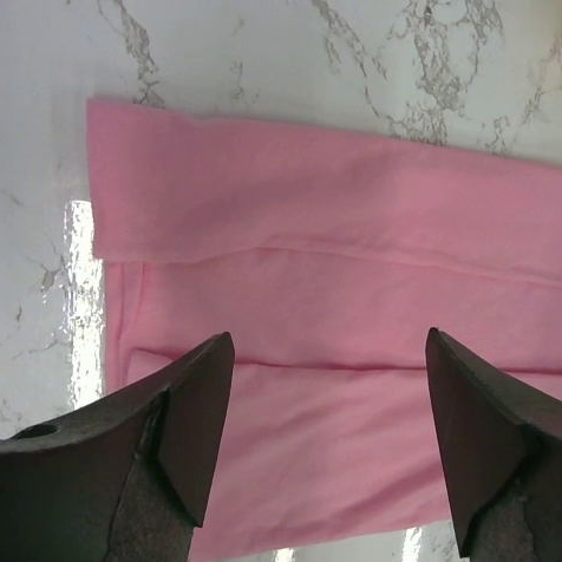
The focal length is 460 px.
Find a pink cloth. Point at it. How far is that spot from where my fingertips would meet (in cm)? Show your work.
Where the fingertips would meet: pixel (327, 343), depth ~ 14.9 cm
Pink cloth: pixel (321, 244), depth ~ 26.4 cm
Forward = object depth - fingertip depth = 26.4 - 14.9 = 11.5 cm
Right of the fingertips ~ -0.4 cm
Down from the fingertips ~ -4.2 cm
Straight-line distance = sqrt(forward**2 + right**2 + down**2) = sqrt(11.5**2 + (-0.4)**2 + (-4.2)**2) = 12.2 cm
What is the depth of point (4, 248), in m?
0.213
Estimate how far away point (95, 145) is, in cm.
20.9
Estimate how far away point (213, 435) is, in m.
0.124
